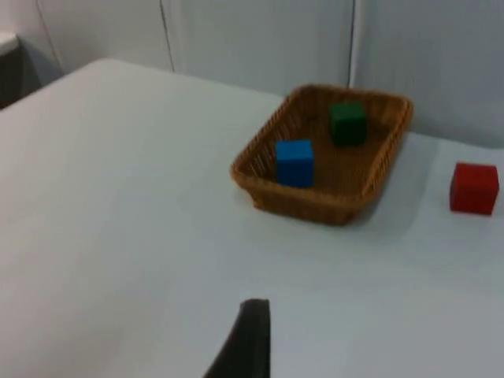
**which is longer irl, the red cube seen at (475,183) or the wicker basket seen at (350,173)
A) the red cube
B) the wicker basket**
B)

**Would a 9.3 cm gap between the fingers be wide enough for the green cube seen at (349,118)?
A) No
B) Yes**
B)

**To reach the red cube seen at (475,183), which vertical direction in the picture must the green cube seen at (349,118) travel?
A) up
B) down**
B)

